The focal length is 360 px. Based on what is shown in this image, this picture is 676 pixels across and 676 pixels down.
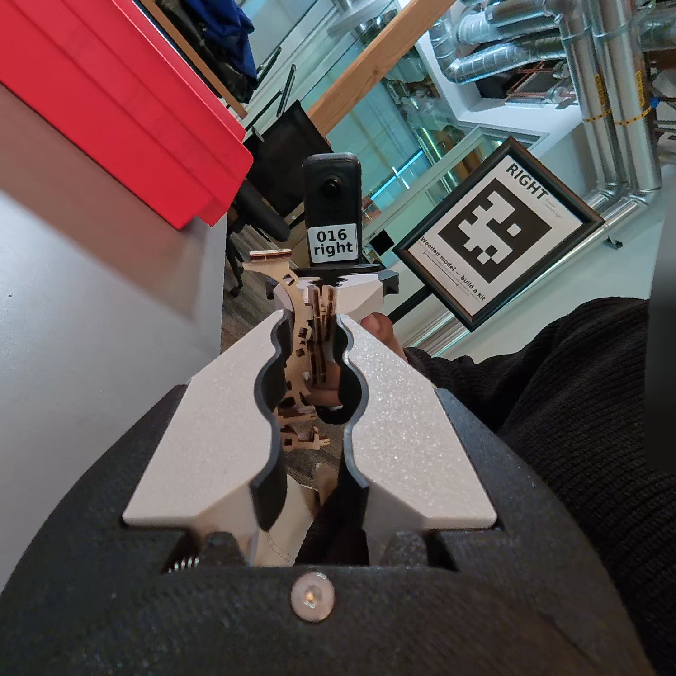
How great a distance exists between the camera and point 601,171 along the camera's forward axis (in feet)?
9.12

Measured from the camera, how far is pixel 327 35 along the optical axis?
5109mm

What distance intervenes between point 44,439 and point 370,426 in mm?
122

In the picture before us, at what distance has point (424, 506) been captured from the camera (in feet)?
0.22

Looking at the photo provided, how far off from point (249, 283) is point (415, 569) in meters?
2.77

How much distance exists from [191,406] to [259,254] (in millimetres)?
73

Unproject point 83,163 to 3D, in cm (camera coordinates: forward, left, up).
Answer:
(28.9, 20.9, 14.1)

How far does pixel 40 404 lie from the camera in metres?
0.13

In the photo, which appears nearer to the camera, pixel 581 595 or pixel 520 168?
pixel 581 595

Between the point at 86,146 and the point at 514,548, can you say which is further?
the point at 86,146

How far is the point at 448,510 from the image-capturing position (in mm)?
66

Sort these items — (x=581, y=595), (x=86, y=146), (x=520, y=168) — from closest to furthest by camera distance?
(x=581, y=595)
(x=86, y=146)
(x=520, y=168)

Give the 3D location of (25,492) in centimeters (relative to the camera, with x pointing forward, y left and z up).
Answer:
(11.0, 10.1, -5.0)

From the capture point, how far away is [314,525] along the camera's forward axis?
0.937ft

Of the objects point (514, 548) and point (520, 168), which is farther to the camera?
point (520, 168)

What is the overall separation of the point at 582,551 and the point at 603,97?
3.21 m

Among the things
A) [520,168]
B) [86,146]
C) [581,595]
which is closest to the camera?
[581,595]

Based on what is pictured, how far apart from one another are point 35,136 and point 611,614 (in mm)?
376

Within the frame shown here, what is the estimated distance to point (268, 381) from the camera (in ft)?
0.32

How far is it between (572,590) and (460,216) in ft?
2.66

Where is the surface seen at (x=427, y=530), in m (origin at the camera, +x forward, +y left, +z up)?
(0.063, -0.015, -0.033)

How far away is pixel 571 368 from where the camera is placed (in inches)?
12.54

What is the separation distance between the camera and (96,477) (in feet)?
0.22
